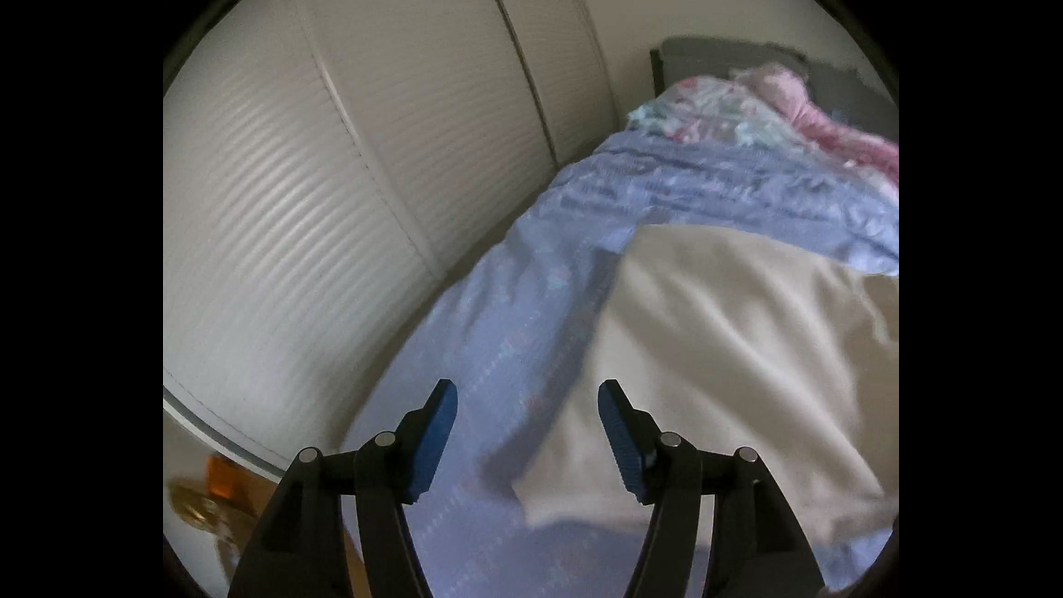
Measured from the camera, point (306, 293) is 57.2 centimeters away.
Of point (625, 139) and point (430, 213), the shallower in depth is point (625, 139).
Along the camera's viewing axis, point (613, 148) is 43.5 centimeters out.
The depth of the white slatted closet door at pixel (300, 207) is 49.9 centimeters.
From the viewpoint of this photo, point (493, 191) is 99.5 centimeters away.
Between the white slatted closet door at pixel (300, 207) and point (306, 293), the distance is 22.4 centimeters.
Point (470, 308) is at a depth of 26.1 centimeters.
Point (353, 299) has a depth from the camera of 68.9 centimeters.
